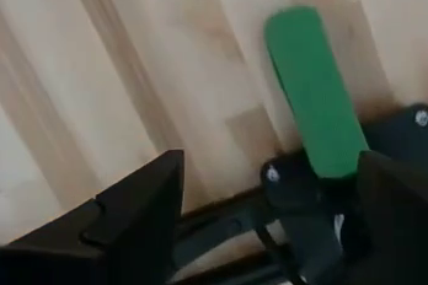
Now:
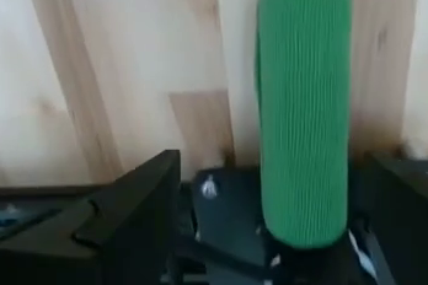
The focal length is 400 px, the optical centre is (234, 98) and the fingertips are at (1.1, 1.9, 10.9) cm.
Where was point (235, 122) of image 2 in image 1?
[275, 124]
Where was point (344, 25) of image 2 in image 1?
[321, 32]
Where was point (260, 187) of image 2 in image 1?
[306, 158]
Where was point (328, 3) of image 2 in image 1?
[306, 21]
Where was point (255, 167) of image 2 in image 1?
[300, 149]
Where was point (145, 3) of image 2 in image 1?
[193, 62]
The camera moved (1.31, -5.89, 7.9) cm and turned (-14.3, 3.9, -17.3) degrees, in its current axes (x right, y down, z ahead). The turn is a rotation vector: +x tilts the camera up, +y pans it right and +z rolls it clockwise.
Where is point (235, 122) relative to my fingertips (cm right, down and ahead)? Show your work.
In image 1: (275, 124)
Lens distortion: small
Corrected for the turn = (275, 124) rotated by (14.3, -3.9, 17.3) degrees = (254, 32)
Disparity in y = 32 - 122 = -90 px
Pixels from centre = 32 - 98 = -66 px
Depth = (focal length · move down - pixels from centre · move ahead) / disparity = (400 · (-5.89) - (-66) · 7.9) / (-90) = (-2356 - (-521.4)) / (-90) = -1834.6 / (-90) = 20.4 cm
Right of the camera = (x - centre x) · depth / focal length = (235 - 234) · 20.4 / 400 = 0.1 cm
Down from the camera = (y - centre y) · depth / focal length = (122 - 98) · 20.4 / 400 = 1.2 cm
From the fingertips = (right, down, depth) - fingertips = (0.1, 1.2, 20.4) - (1.1, 1.9, 10.9) = (-1.0, -0.7, 9.5) cm
Would closing now pinch that exact spot? no
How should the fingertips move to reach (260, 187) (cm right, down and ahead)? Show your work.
In image 1: (306, 158)
Lens distortion: small
Corrected for the turn = (306, 158) rotated by (14.3, -3.9, 17.3) degrees = (272, 73)
Disparity in y = 73 - 187 = -114 px
Pixels from centre = 73 - 98 = -25 px
Depth = (focal length · move down - pixels from centre · move ahead) / disparity = (400 · (-5.89) - (-25) · 7.9) / (-114) = (-2356 - (-197.5)) / (-114) = -2158.5 / (-114) = 18.9 cm
Right of the camera = (x - centre x) · depth / focal length = (260 - 234) · 18.9 / 400 = 1.2 cm
Down from the camera = (y - centre y) · depth / focal length = (187 - 98) · 18.9 / 400 = 4.2 cm
From the fingertips = (right, down, depth) - fingertips = (1.2, 4.2, 18.9) - (1.1, 1.9, 10.9) = (0.1, 2.3, 8.0) cm
Would closing now pinch that exact spot? no
